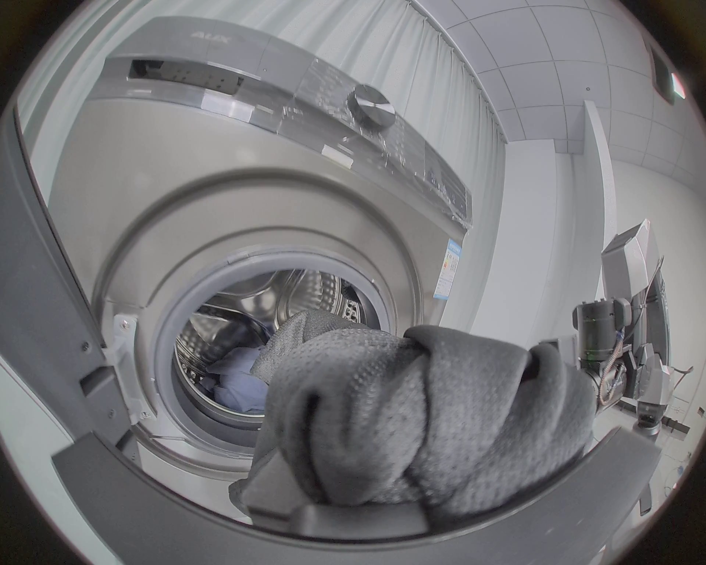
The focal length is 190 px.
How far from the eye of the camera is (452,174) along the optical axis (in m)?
0.299

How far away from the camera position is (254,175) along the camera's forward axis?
143mm

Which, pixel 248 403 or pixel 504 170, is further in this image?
pixel 504 170

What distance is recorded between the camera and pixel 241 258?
0.155 metres

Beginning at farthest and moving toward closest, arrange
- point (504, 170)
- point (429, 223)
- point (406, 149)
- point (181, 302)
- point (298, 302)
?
point (504, 170) > point (298, 302) > point (429, 223) > point (406, 149) > point (181, 302)

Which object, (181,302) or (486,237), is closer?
(181,302)

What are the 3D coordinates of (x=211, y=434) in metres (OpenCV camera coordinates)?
(-0.188, 0.205, 0.172)

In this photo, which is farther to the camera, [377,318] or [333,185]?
[377,318]

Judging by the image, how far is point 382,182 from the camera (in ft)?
0.695

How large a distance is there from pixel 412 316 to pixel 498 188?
254.1 centimetres

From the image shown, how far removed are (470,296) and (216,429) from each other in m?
2.205

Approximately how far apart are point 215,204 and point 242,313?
1.204 ft

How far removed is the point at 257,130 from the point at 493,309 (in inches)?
101.07

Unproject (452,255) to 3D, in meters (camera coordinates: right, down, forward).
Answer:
(0.194, -0.050, 0.347)

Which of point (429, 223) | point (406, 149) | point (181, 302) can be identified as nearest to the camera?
point (181, 302)

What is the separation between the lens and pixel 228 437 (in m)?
0.199

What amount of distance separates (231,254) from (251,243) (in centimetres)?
2.1

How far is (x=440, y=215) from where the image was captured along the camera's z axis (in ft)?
0.950

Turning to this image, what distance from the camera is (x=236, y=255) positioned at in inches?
6.03

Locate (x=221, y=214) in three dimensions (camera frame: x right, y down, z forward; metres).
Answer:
(-0.115, -0.058, 0.141)

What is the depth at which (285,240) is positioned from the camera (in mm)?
180

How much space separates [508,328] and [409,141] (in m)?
2.418

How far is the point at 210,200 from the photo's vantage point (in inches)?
5.18
